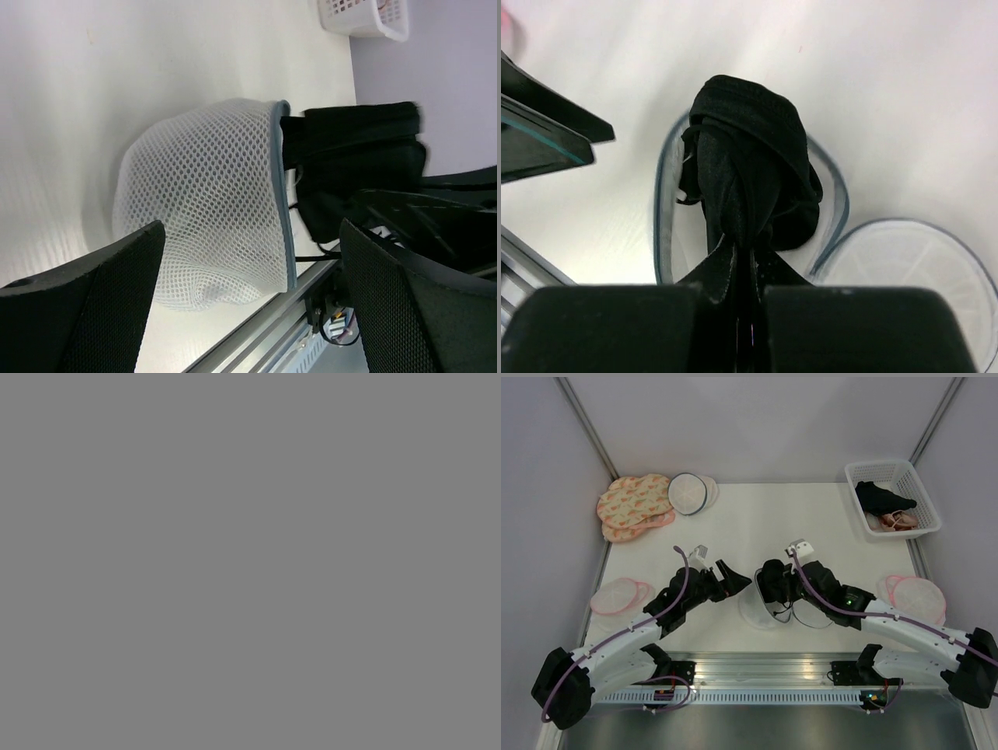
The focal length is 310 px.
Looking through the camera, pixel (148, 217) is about 21.1 cm away.
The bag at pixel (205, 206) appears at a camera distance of 19.9 cm.
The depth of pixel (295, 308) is 44.5 cm.
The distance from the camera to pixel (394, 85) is 69.3 cm.
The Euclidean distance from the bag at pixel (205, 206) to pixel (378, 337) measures 12.8 cm.
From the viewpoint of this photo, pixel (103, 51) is 23.9 cm away.
